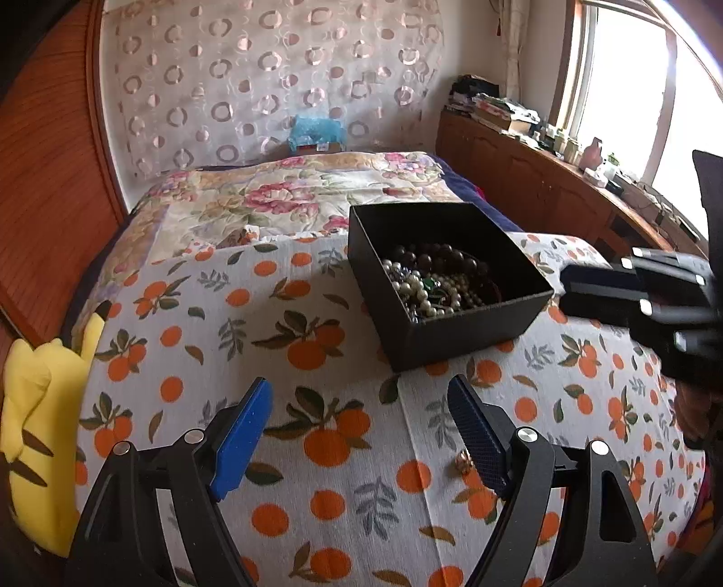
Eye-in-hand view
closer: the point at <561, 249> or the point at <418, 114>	The point at <561, 249>.
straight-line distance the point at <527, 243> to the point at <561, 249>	7.4 cm.
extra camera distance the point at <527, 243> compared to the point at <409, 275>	11.0 cm.
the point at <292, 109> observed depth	147.5 cm.
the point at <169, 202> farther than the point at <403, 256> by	60.0 cm.
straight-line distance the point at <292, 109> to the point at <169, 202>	115.7 cm.
